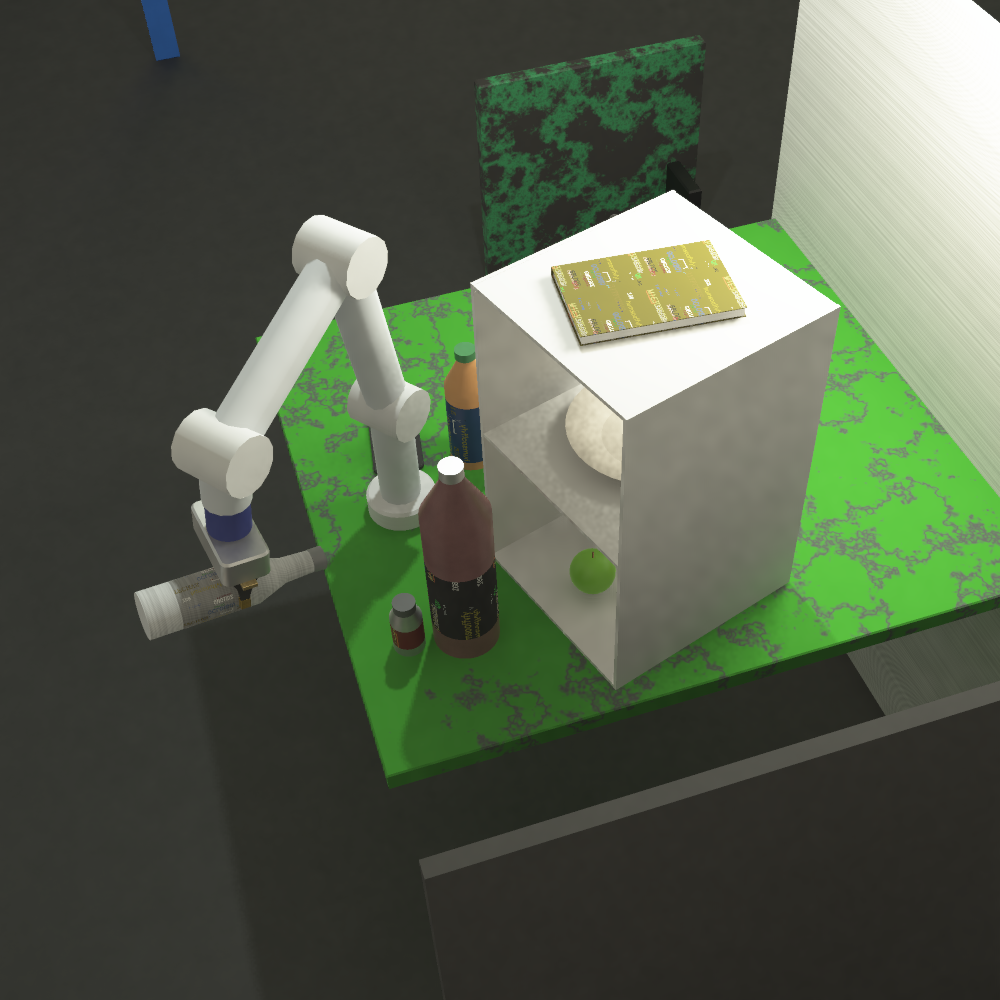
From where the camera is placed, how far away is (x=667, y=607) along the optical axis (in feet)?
5.299

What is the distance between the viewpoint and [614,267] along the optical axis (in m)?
1.475

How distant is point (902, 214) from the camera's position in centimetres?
192.3

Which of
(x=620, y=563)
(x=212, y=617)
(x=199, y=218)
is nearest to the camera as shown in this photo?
(x=620, y=563)

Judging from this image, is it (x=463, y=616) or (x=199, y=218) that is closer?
(x=463, y=616)

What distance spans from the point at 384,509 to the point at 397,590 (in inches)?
4.91

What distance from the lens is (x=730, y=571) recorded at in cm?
165.6

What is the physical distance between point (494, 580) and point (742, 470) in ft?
1.108

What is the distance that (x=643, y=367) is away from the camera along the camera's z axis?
137.9 cm

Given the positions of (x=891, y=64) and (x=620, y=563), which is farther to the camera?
(x=891, y=64)

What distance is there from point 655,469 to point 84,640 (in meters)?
1.580

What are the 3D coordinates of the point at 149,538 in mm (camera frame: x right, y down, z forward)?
(-738, 81, 2786)

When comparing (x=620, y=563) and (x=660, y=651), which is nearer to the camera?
(x=620, y=563)

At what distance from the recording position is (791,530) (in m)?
1.687

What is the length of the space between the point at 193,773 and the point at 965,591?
54.49 inches

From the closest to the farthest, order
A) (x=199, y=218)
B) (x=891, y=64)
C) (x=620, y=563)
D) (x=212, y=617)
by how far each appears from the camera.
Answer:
(x=620, y=563) → (x=212, y=617) → (x=891, y=64) → (x=199, y=218)

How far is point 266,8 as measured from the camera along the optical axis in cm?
438.6

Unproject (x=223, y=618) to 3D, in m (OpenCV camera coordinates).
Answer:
(-0.550, 0.236, 2.631)

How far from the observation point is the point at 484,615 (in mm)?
1660

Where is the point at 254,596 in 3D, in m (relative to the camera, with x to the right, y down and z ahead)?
(-0.297, 0.117, 1.603)

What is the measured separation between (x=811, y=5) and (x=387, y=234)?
1660mm

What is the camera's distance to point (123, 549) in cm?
276.8

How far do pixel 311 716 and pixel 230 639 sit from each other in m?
0.256
